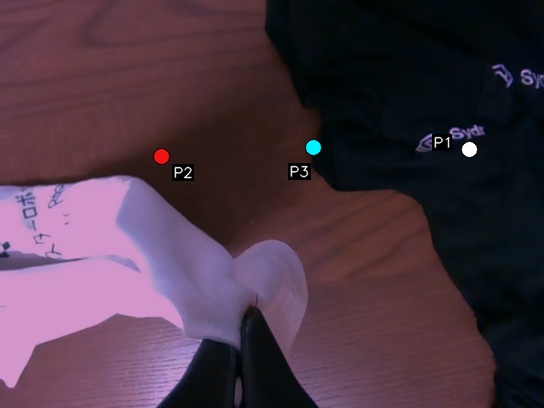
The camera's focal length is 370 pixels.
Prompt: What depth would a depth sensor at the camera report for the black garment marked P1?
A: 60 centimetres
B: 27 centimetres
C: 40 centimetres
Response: B: 27 centimetres

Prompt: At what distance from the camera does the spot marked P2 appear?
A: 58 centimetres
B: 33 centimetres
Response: B: 33 centimetres

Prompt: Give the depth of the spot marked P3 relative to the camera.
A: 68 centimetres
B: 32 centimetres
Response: B: 32 centimetres

